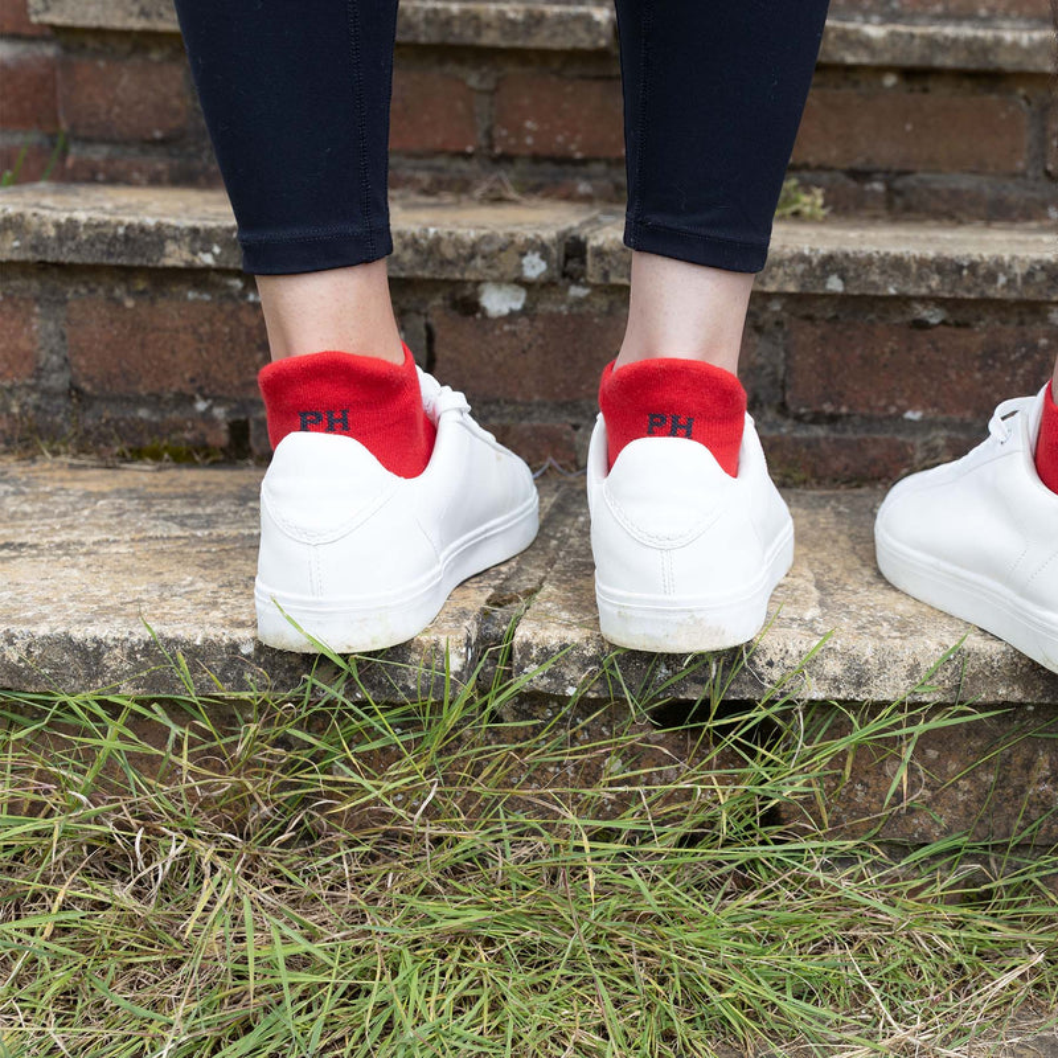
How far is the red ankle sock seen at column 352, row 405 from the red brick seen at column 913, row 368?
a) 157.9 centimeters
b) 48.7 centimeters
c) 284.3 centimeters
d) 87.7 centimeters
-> b
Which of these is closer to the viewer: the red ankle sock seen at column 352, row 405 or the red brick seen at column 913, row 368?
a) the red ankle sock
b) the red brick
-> a
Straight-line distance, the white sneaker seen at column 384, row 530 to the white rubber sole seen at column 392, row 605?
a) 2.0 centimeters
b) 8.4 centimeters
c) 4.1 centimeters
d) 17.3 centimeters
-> c
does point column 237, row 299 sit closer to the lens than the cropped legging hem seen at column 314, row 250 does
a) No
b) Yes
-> a
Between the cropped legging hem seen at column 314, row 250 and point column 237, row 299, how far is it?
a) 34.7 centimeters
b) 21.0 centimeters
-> a
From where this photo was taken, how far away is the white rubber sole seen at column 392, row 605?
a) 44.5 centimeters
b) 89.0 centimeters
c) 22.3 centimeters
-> b
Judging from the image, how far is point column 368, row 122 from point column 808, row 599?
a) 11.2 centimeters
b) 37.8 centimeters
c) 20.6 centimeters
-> b
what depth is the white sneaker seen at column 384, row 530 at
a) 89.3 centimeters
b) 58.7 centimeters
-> a
